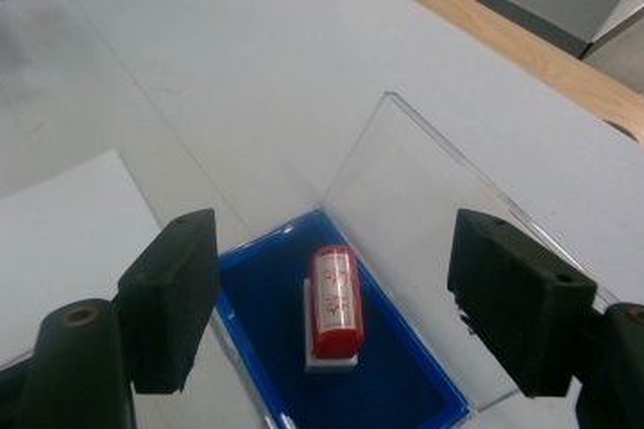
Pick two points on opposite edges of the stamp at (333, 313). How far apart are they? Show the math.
Physical span ≈ 5.7 cm
Opposite edges: (331, 247), (336, 369)
Apparent span = √((336 − 331)² + (369 − 247)²) = 122 px
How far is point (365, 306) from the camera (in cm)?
20.7
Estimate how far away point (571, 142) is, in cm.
30.7
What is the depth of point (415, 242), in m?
0.249
